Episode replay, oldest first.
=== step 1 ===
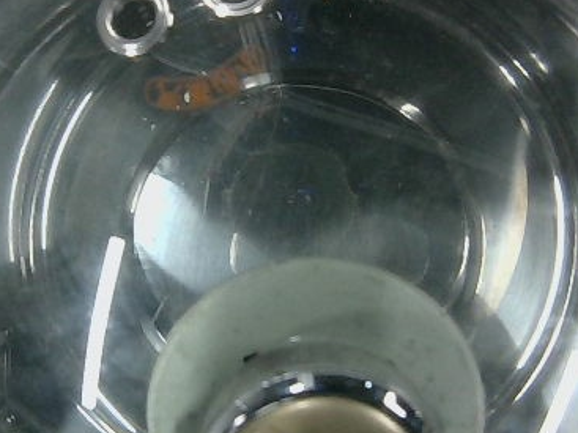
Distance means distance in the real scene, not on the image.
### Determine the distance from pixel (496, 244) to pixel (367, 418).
0.158 m

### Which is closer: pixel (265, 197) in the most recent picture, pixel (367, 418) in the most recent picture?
Pixel (367, 418) in the most recent picture is nearer the lens.

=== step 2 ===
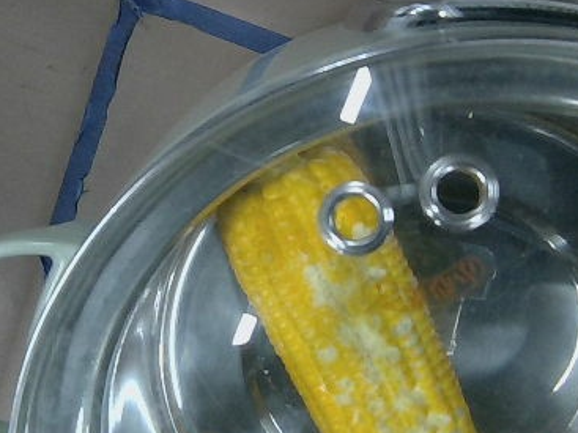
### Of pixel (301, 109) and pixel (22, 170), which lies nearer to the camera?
Pixel (301, 109) is in front.

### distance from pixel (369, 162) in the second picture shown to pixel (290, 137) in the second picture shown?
Just about 0.055 m.

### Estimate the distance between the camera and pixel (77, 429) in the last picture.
Estimated at 0.192 m.

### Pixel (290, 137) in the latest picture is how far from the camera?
Roughly 0.174 m.

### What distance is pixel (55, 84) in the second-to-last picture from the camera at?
0.199 m from the camera.

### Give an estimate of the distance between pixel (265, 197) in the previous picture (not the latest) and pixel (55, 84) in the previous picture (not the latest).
Somewhere around 0.098 m.

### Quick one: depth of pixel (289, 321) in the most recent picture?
About 0.218 m.

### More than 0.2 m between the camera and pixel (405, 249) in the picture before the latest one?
yes

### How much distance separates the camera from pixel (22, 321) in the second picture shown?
I'd say 0.324 m.

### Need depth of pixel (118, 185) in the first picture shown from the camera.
Around 0.252 m.

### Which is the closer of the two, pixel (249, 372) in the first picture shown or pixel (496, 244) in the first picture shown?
Going with pixel (249, 372) in the first picture shown.

